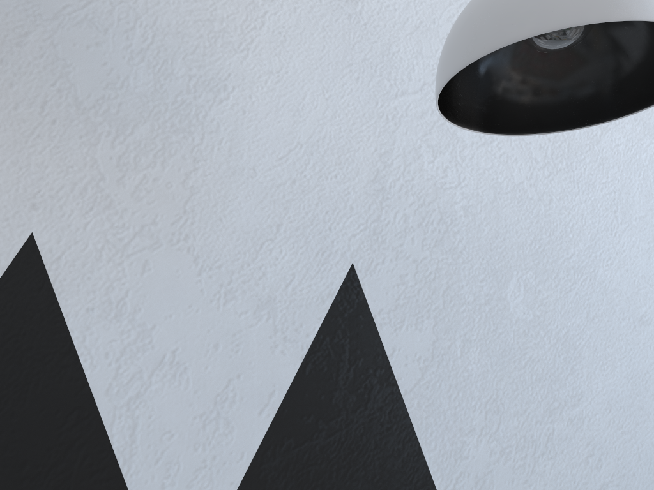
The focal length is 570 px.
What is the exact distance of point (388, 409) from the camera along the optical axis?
615 mm

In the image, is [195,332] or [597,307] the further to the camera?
[597,307]

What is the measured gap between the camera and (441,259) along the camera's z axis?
2.18ft

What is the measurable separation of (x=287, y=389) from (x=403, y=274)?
0.18 m

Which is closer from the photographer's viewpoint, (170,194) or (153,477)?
(153,477)

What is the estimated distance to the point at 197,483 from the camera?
54cm

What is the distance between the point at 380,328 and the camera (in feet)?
2.05

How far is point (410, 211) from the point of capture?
659 millimetres

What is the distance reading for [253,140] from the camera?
2.00ft

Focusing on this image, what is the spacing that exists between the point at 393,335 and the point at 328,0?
40 cm

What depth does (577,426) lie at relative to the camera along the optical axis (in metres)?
0.69

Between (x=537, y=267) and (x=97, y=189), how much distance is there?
20.4 inches

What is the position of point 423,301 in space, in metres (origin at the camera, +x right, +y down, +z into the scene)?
(0.11, 0.06, 0.65)

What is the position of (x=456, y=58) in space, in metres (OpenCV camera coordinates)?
(0.10, -0.14, 0.42)

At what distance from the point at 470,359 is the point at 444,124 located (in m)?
0.28

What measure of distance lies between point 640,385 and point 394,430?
356 mm

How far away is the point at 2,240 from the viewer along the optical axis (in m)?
0.52

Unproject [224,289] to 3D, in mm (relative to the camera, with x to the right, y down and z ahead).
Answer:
(-104, 41, 575)

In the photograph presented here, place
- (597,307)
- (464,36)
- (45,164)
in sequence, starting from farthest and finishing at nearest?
(597,307)
(45,164)
(464,36)

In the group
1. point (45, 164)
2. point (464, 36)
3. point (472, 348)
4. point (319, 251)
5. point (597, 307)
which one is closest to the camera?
point (464, 36)

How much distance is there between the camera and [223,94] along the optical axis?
1.99 ft

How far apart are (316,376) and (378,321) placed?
0.30 feet

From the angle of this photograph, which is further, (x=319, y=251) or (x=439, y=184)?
(x=439, y=184)
